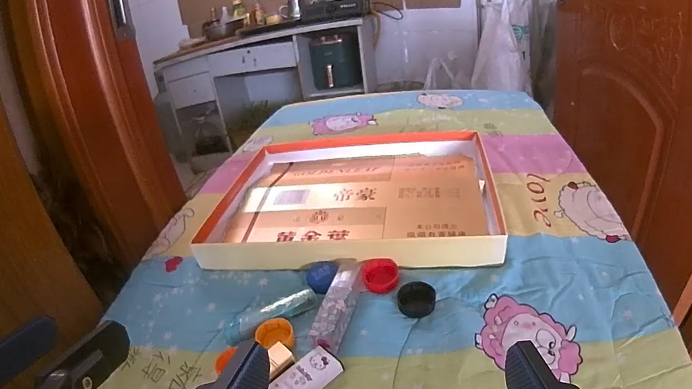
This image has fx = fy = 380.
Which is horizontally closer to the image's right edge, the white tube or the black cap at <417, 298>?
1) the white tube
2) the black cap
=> 2
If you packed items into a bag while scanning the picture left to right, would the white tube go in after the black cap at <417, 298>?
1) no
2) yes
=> 1
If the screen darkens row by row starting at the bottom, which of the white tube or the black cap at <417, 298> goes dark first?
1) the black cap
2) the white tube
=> 2
